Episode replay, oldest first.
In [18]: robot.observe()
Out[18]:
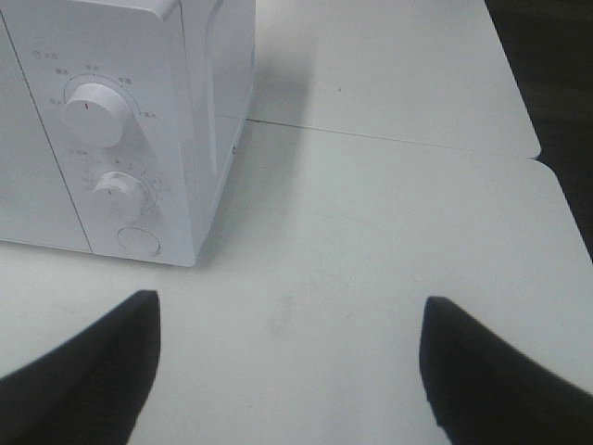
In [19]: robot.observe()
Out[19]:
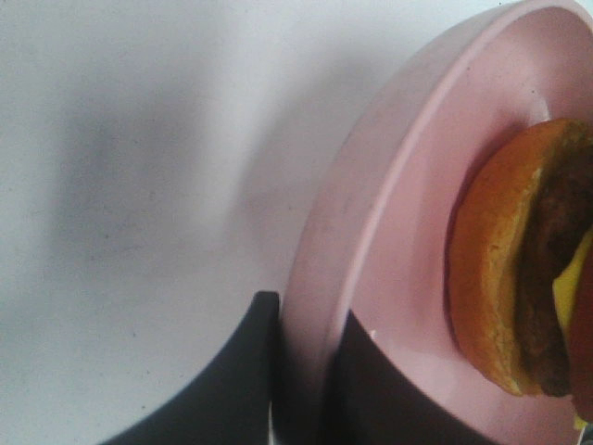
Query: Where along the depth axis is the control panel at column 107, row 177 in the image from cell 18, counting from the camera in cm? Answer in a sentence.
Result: Seen from the camera, the control panel at column 107, row 177 in the image from cell 18 lies at a depth of 33.6 centimeters.
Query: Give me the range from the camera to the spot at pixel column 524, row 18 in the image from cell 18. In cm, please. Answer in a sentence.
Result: The spot at pixel column 524, row 18 in the image from cell 18 has a depth from the camera of 243.9 centimeters.
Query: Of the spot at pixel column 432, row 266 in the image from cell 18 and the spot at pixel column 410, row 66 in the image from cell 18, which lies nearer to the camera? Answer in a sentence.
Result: Measured from the camera, the closer of the spot at pixel column 432, row 266 in the image from cell 18 and the spot at pixel column 410, row 66 in the image from cell 18 is the spot at pixel column 432, row 266 in the image from cell 18.
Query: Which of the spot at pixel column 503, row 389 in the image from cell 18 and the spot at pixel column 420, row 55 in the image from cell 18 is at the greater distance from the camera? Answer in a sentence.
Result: Between the spot at pixel column 503, row 389 in the image from cell 18 and the spot at pixel column 420, row 55 in the image from cell 18, the greater distance from the camera belongs to the spot at pixel column 420, row 55 in the image from cell 18.
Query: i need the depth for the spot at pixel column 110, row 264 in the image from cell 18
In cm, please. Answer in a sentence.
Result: The distance from the camera to the spot at pixel column 110, row 264 in the image from cell 18 is 42.9 centimeters.
